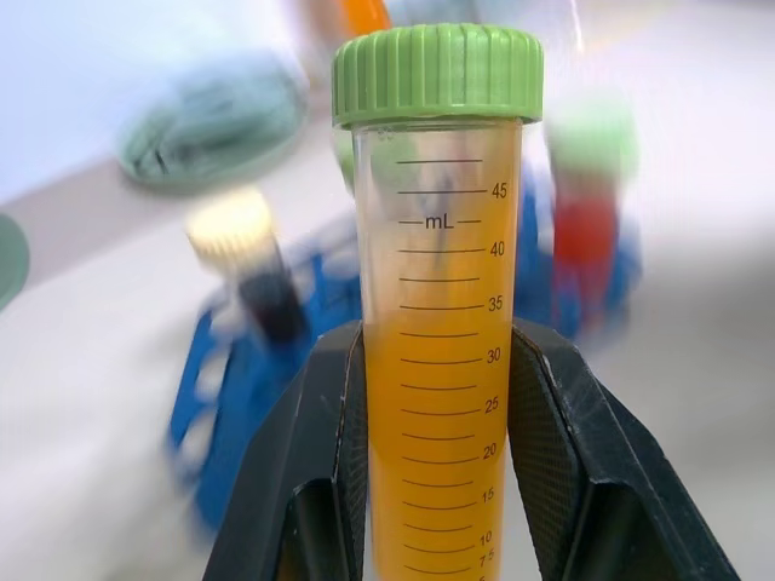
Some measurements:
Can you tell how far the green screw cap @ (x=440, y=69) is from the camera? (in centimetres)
6.7 centimetres from the camera.

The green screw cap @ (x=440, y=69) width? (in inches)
0.5 inches wide.

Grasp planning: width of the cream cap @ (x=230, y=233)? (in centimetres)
Somewhere near 3.1 centimetres.

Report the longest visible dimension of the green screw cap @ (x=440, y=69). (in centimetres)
My estimate is 3.3 centimetres.

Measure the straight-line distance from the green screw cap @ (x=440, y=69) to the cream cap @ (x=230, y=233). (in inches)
Roughly 5.2 inches.

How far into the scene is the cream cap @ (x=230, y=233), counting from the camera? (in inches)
7.1 inches from the camera.

